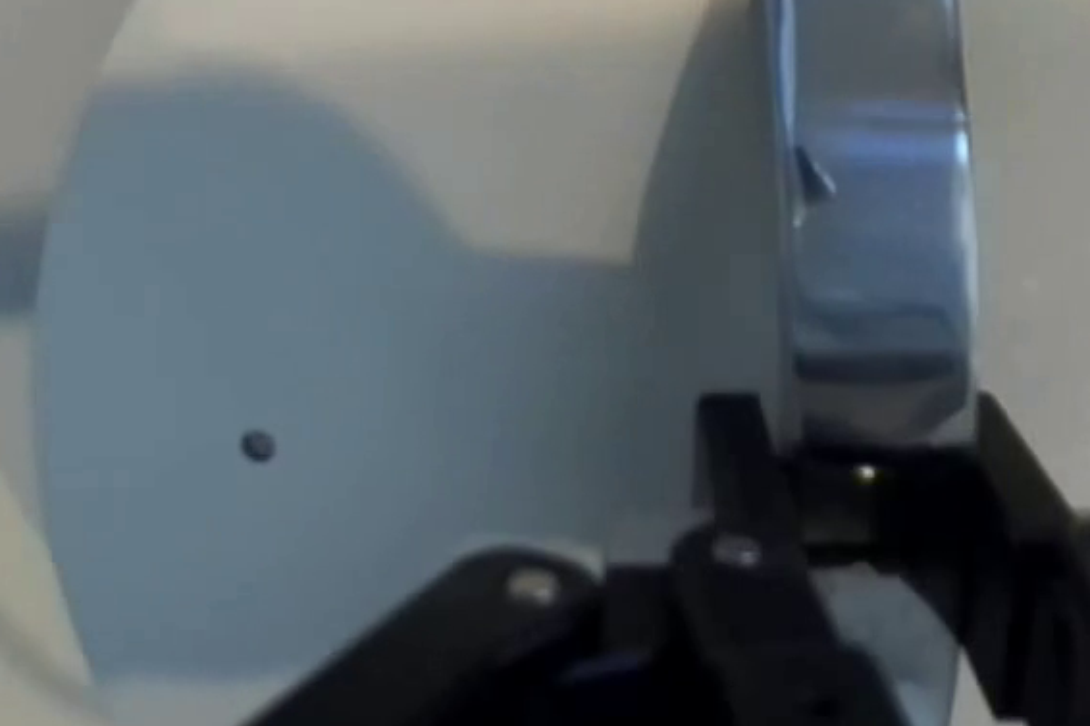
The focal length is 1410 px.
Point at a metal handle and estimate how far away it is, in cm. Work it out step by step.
Position in the image: (875, 158)
Edge pixels: (771, 114), (965, 105)
Apparent size = √((965 - 771)² + (114 - 105)²) = 194 px
True size ≈ 2.2 cm
Depth = focal length · true size / apparent size = 1410 · 2.2 / 194 = 16.0 cm
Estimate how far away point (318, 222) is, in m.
0.18
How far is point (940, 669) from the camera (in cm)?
16.4
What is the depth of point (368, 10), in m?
0.17
